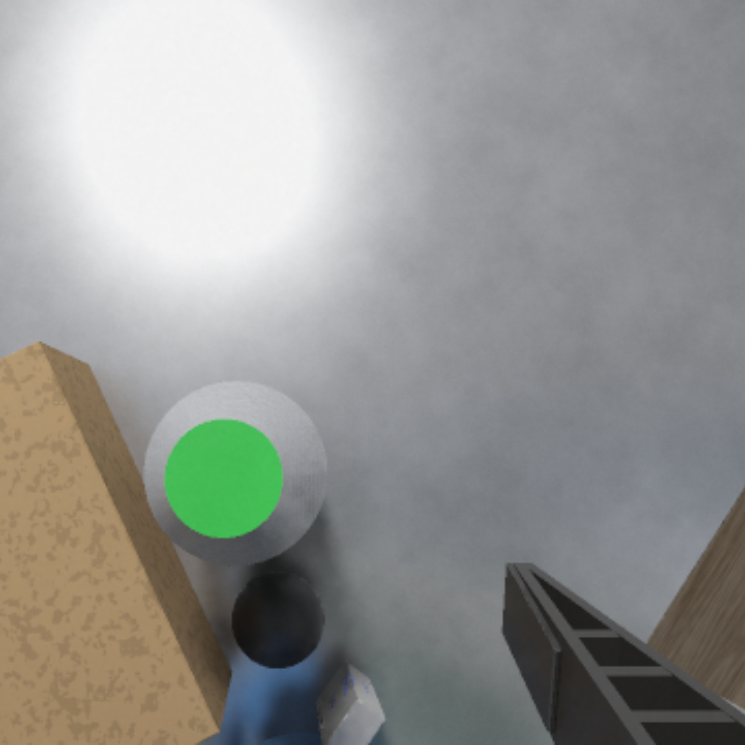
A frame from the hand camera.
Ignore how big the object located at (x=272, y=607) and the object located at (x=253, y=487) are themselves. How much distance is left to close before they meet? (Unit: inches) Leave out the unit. 0.8
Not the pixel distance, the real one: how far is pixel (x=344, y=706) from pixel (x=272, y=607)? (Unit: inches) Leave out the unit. 2.0
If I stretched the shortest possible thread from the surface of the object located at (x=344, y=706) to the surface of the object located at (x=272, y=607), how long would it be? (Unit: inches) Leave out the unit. 0.8
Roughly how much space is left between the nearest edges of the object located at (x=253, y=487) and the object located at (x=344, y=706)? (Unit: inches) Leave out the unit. 2.9
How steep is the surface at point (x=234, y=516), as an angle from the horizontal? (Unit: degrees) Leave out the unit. 0
